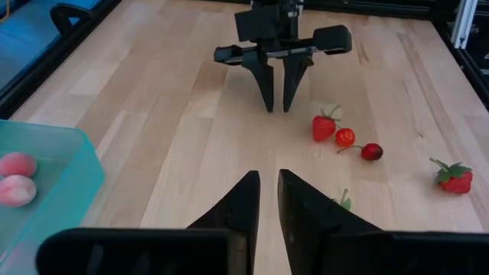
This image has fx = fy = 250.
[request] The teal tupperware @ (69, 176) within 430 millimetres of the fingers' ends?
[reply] Yes.
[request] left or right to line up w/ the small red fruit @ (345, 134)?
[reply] Right.
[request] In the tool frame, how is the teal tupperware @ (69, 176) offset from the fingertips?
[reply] Left: 18.2 centimetres; down: 5.8 centimetres; forward: 11.3 centimetres.
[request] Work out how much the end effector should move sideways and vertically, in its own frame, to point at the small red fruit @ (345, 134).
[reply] Right: 12.1 centimetres; down: 4.9 centimetres.
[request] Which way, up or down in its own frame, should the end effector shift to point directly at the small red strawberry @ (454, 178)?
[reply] Down.
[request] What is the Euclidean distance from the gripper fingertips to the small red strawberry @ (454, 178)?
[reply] 29.2 centimetres.
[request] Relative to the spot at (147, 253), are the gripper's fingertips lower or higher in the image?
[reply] Higher.
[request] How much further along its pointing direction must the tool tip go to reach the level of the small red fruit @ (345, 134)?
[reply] 21.6 centimetres.
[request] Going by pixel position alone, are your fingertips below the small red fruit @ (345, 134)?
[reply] Yes.
